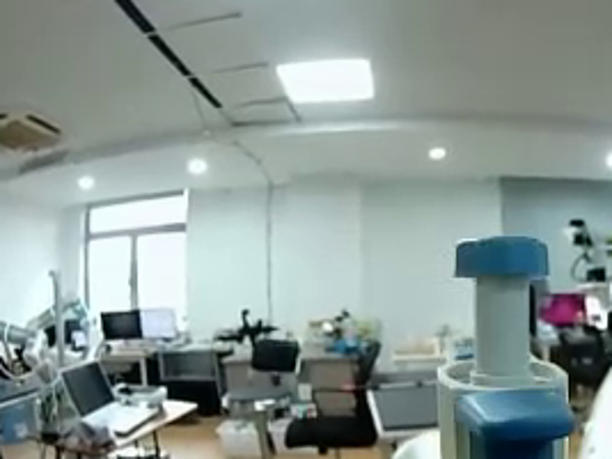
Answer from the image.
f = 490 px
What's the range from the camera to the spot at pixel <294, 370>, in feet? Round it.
8 feet or so.
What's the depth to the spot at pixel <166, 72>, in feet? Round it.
About 10 feet.
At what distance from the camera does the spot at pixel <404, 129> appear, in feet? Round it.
About 13 feet from the camera.
